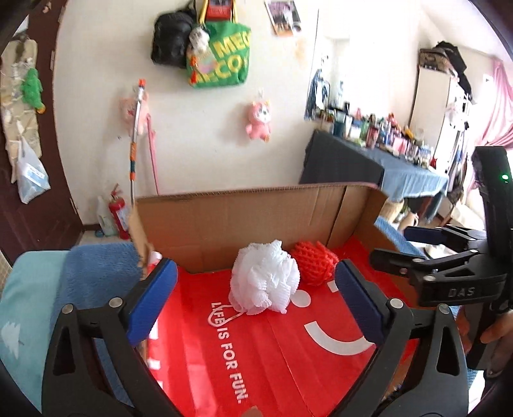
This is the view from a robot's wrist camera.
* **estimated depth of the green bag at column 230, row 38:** 0.715 m
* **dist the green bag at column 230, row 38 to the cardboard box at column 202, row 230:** 0.978 m
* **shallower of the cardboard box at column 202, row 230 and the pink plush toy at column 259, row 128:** The cardboard box
